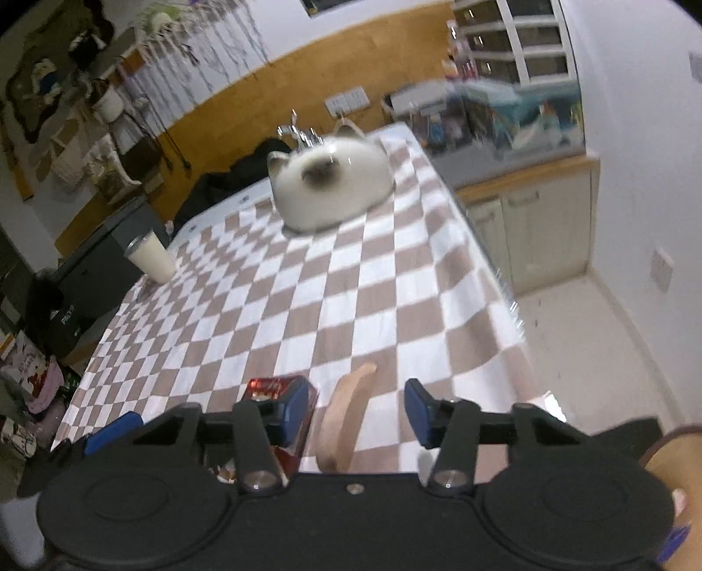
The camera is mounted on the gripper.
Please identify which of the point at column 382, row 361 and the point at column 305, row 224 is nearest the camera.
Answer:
The point at column 382, row 361 is the nearer one.
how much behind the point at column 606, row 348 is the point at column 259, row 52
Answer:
16.2 cm, approximately.
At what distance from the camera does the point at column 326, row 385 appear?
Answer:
Maybe 25.2 cm.
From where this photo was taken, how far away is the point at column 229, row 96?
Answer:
I'd say 112.5 cm.
